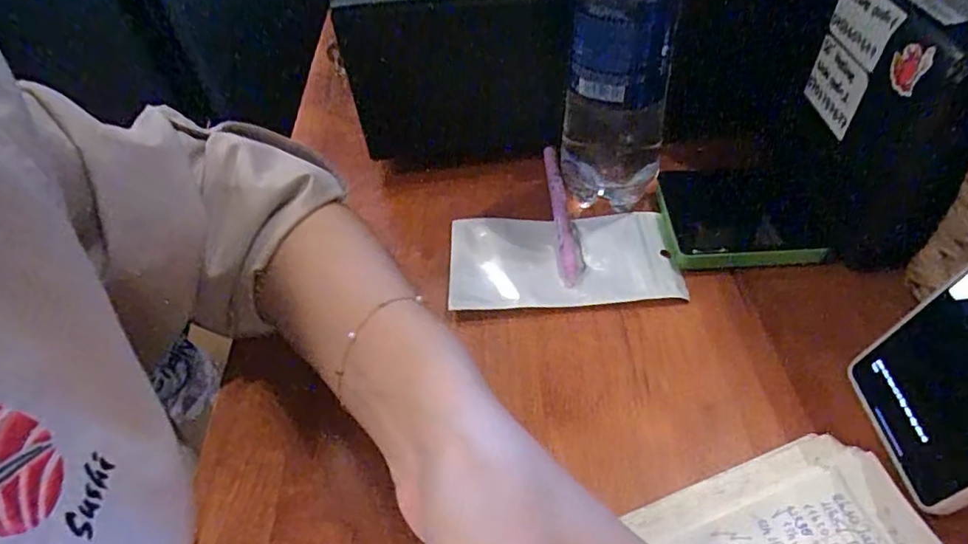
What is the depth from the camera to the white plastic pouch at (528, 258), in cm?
35.2
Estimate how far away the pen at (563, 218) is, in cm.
37.6
